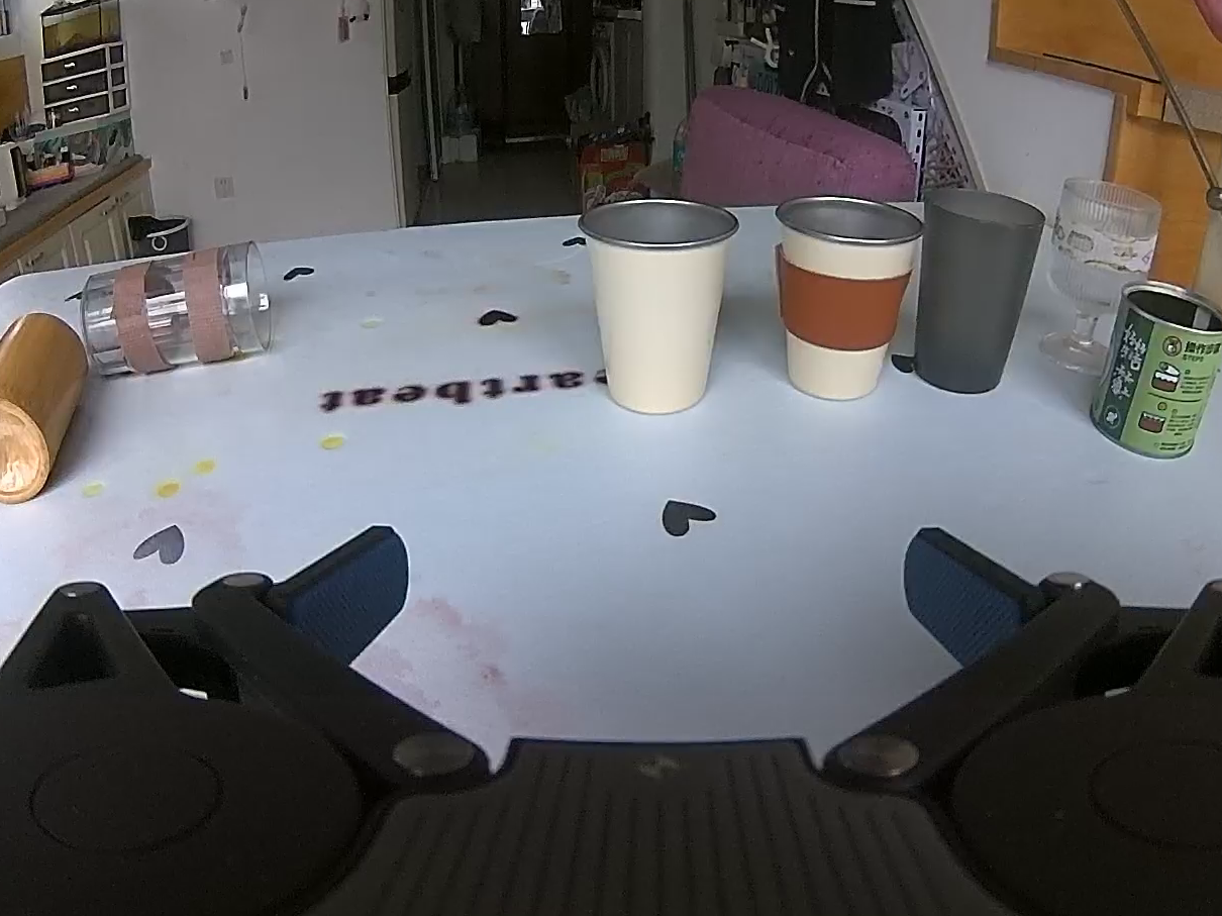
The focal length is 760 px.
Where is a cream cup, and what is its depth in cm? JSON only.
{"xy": [658, 304], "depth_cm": 37.8}
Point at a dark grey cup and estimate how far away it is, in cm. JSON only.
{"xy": [977, 289], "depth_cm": 40.3}
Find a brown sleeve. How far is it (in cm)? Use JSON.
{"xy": [845, 296], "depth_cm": 39.1}
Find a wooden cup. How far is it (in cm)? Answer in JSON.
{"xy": [17, 407], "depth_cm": 29.1}
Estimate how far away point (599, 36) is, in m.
3.901
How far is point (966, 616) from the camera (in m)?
0.111
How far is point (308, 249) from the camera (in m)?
0.670
